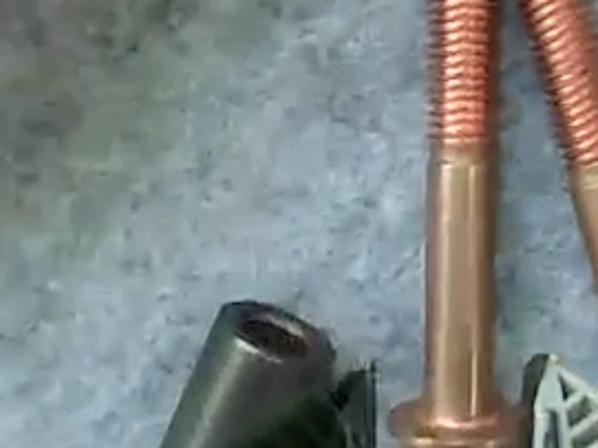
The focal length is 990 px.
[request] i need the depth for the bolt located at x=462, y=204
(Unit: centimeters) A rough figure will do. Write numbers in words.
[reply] thirteen centimetres
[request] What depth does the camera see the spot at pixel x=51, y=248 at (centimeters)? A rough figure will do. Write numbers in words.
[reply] fifteen centimetres
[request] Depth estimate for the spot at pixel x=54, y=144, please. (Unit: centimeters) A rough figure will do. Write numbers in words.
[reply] fifteen centimetres
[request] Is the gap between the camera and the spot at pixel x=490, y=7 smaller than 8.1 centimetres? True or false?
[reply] false
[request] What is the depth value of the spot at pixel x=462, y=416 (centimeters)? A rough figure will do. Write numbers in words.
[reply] thirteen centimetres
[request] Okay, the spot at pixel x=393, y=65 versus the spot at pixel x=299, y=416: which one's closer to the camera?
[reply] the spot at pixel x=299, y=416
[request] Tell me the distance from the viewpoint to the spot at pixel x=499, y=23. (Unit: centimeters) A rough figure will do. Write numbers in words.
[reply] thirteen centimetres
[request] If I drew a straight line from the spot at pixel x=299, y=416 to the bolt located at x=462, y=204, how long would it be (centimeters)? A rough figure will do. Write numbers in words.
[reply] four centimetres
